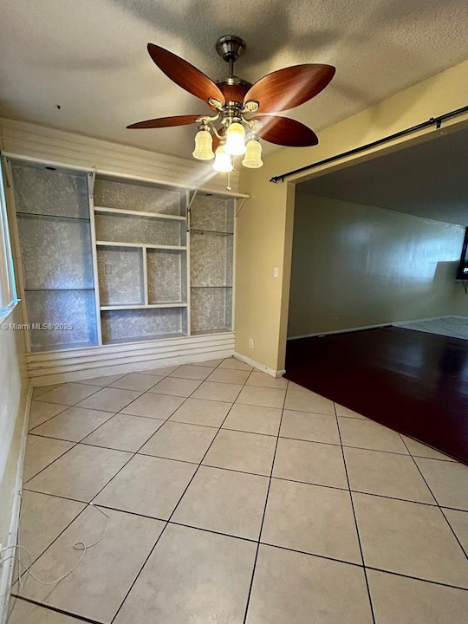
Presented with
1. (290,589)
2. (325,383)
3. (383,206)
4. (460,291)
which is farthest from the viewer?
(460,291)

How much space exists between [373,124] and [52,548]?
3.07m

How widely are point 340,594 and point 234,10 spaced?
2448 mm

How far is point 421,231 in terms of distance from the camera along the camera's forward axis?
6326 millimetres

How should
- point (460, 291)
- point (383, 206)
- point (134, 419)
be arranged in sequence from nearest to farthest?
1. point (134, 419)
2. point (383, 206)
3. point (460, 291)

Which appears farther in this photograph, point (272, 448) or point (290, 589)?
point (272, 448)

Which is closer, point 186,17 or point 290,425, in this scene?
point 186,17

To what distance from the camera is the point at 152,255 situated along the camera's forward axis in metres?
3.27

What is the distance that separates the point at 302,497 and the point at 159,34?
2471mm

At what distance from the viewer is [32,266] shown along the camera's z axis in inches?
106

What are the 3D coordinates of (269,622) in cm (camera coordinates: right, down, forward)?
(12, 106, 91)

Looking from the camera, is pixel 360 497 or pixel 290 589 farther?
pixel 360 497

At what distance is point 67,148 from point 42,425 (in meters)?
2.39

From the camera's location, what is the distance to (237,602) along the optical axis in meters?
0.97

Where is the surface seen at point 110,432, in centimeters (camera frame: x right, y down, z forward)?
(-88, 87, 200)

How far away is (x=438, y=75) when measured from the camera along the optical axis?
174 cm

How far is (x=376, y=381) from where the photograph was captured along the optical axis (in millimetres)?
3025

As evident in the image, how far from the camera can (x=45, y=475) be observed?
1.58 meters

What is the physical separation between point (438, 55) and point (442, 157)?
179cm

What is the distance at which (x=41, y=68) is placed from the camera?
5.91 ft

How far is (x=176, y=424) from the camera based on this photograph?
6.97 ft

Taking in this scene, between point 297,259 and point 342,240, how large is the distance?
1.09 m

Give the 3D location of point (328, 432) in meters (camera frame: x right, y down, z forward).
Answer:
(0.70, 0.90, 2.04)
